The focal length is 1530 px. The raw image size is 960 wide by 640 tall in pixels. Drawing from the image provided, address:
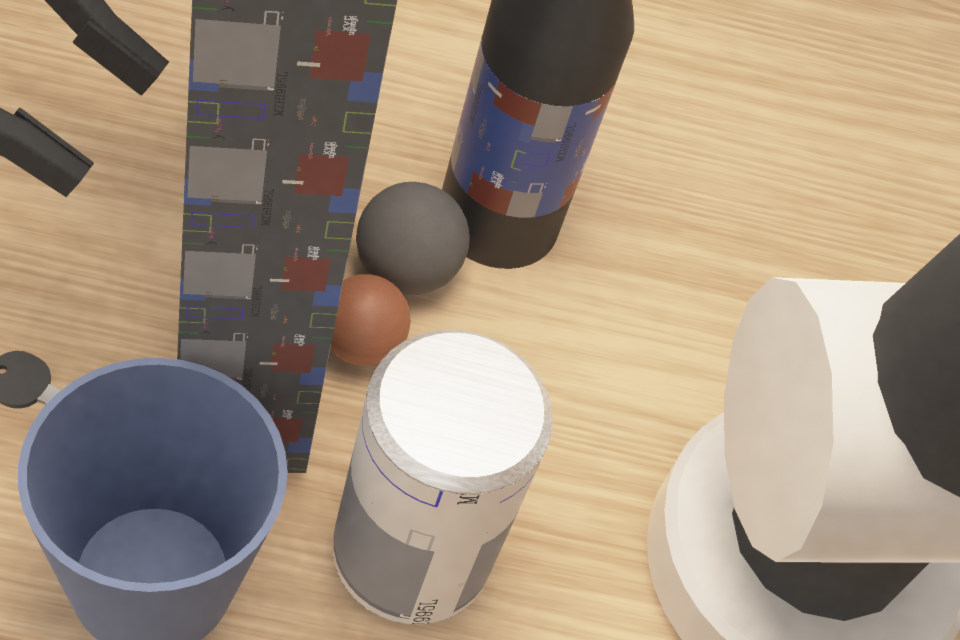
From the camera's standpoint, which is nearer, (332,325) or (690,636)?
(332,325)

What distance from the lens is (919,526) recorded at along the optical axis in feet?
1.694

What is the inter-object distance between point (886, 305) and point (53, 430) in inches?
11.52

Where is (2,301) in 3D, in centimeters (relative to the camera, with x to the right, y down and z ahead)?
(-20.6, -0.8, 66.0)

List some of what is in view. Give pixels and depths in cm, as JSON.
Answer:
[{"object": "key", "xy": [24, 380], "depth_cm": 63.7}, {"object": "ball", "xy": [413, 237], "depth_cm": 66.2}]

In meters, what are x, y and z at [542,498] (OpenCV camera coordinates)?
(0.027, 0.077, 0.655)

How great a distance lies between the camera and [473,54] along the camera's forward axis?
79.4cm

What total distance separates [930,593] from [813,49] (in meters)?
0.343

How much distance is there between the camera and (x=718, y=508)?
2.058ft

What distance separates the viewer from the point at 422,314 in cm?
69.7

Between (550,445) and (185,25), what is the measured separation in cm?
28.8

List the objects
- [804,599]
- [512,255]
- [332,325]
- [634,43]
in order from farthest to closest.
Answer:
[634,43], [512,255], [804,599], [332,325]

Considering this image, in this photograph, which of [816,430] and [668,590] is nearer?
[816,430]

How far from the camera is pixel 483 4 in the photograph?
2.678ft

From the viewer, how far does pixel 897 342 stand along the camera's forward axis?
0.490 metres

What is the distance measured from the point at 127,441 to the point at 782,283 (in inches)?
9.88

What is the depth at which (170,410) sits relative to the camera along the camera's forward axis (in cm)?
57.0

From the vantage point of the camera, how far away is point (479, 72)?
2.105 feet
